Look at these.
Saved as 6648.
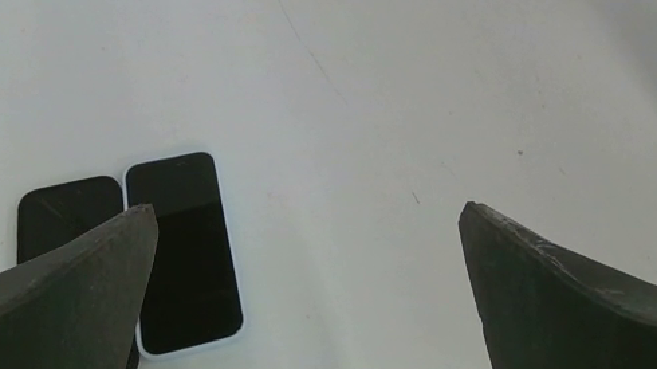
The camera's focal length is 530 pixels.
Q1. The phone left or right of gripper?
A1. left

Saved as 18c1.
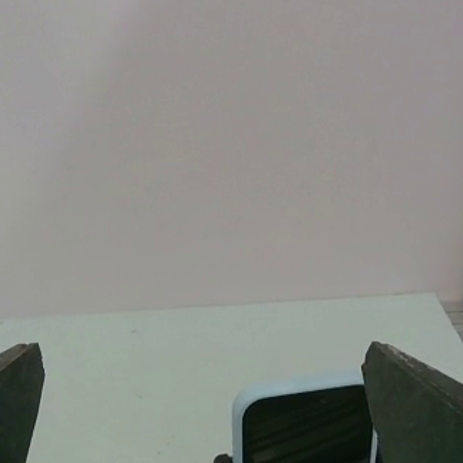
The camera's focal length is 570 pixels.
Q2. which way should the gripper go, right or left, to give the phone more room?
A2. left

